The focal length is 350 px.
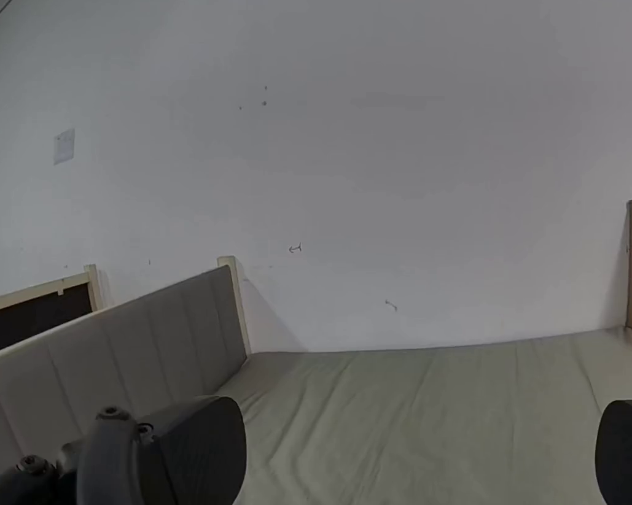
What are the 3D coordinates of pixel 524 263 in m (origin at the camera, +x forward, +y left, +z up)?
(1.051, -0.711, -0.044)

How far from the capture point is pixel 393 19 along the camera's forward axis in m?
1.051

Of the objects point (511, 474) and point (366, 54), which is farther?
point (366, 54)

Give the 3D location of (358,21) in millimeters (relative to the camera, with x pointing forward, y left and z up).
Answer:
(1089, -100, 837)

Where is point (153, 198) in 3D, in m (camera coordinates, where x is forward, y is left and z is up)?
(1.443, 0.718, 0.219)

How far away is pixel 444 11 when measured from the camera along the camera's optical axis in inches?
38.94

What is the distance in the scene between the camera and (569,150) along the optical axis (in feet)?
3.075

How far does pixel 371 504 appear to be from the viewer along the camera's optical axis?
1.750 ft

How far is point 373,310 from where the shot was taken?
1.234 m

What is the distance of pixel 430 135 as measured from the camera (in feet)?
3.553

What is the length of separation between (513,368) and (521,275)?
35.1 cm

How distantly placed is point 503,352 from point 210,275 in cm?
102.0

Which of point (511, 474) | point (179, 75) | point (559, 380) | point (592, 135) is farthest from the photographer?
point (179, 75)

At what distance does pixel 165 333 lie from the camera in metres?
0.921

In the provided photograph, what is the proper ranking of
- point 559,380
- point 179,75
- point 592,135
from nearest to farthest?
point 559,380 → point 592,135 → point 179,75

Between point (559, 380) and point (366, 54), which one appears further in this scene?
point (366, 54)

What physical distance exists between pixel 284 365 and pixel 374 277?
0.453 m

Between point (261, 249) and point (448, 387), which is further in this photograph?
point (261, 249)

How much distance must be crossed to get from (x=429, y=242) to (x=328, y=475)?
80.4 cm

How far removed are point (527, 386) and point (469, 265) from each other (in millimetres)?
470

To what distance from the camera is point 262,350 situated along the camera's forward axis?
4.546 ft

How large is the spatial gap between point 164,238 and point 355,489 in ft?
4.042

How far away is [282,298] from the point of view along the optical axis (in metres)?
1.329
